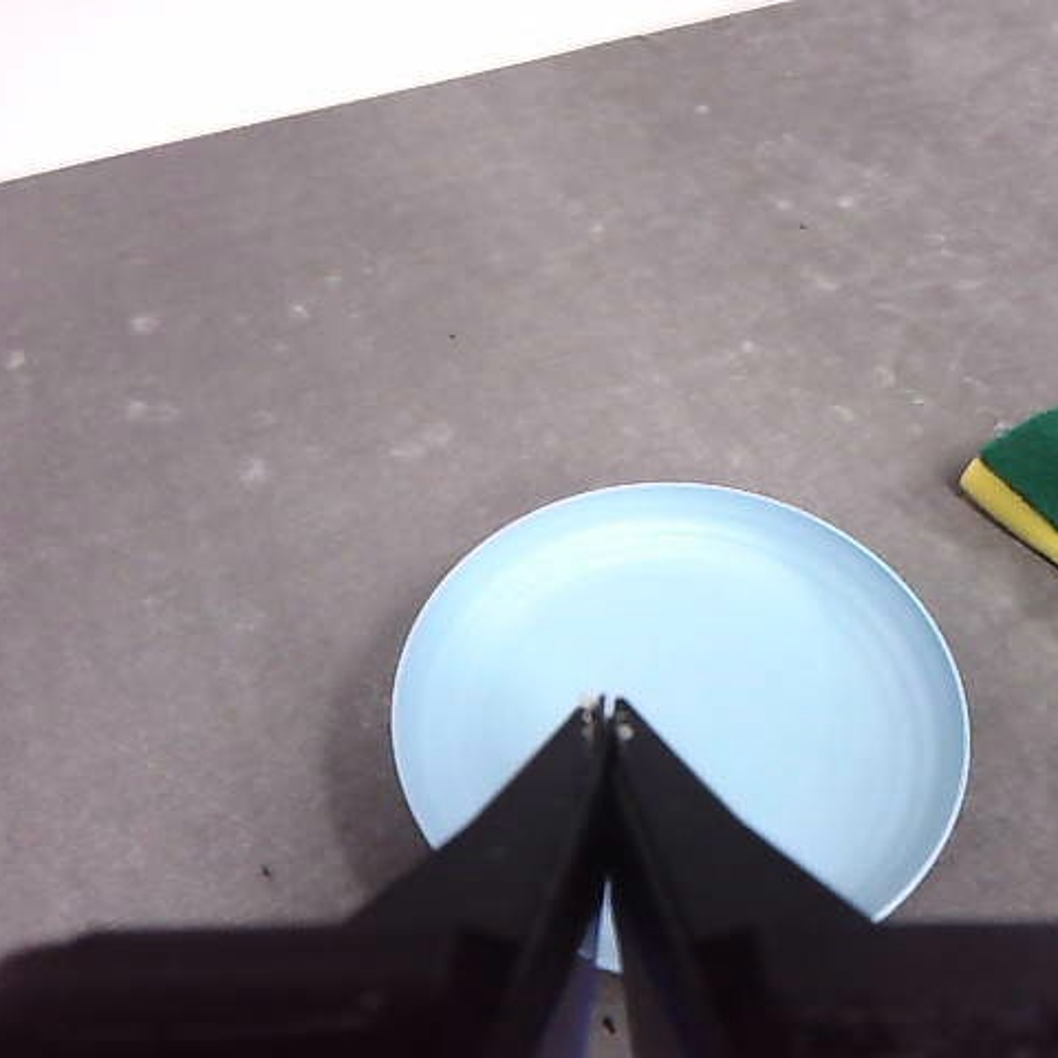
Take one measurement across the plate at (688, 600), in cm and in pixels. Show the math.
Physical size ≈ 20.0 cm
Opposite edges: (408, 638), (965, 730)
Size in pixels = √((965 - 408)² + (730 - 638)²) = 565 px
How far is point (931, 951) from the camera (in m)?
0.055
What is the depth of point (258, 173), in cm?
65.5
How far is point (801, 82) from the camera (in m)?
0.739
